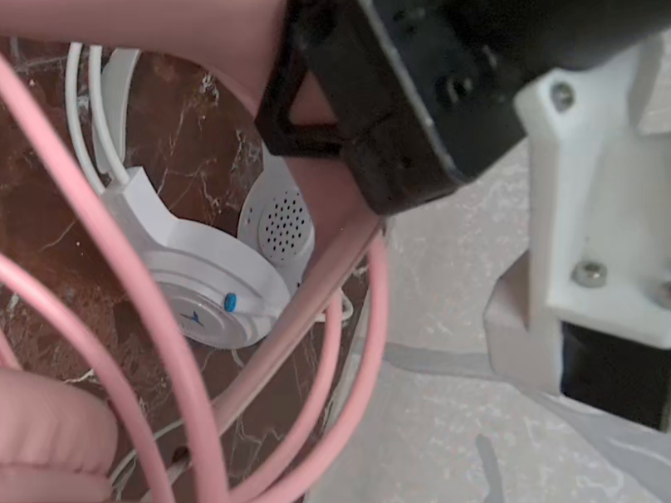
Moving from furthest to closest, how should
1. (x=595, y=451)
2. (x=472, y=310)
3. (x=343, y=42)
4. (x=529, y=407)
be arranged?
(x=472, y=310) → (x=529, y=407) → (x=595, y=451) → (x=343, y=42)

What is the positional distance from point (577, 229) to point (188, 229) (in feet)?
0.640

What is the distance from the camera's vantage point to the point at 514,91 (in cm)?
13.5

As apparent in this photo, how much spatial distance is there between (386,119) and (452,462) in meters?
0.467

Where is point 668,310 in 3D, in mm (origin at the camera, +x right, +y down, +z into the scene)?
(73, 14, 152)

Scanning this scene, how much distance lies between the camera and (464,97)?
0.125 meters

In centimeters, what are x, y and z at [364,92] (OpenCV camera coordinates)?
(0.4, -3.0, 12.4)

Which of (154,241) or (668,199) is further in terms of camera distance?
(154,241)

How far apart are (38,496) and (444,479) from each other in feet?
1.614

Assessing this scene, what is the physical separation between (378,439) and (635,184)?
45.9 centimetres

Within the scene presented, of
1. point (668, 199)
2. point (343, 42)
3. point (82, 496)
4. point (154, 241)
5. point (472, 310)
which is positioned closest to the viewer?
point (82, 496)

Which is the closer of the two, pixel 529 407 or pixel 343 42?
pixel 343 42

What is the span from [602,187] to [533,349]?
0.044 m

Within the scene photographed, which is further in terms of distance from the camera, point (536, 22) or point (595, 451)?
point (595, 451)

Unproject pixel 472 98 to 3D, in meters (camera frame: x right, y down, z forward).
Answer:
(0.026, -0.029, 0.128)

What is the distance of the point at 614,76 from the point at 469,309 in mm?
470

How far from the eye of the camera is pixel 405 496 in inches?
21.07

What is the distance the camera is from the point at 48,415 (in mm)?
88

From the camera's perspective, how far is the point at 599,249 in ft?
0.528

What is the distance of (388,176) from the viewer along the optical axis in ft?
0.435

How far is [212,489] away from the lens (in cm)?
8.0

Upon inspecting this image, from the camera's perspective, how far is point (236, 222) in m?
0.430

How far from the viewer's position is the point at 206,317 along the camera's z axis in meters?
0.320
